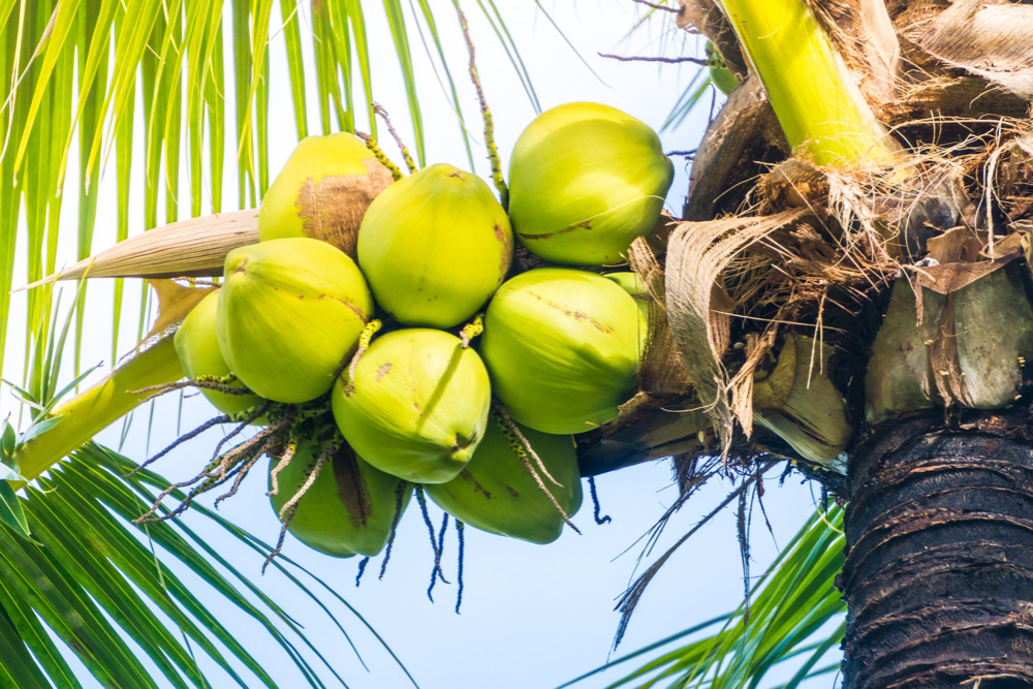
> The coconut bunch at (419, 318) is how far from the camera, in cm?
174.7 centimetres.
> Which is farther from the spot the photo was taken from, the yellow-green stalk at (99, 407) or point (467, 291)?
The yellow-green stalk at (99, 407).
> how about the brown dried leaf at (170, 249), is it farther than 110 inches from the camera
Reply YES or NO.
NO.
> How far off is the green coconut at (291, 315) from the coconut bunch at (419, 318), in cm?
16.3 centimetres.
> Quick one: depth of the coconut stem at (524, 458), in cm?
175.6 centimetres.
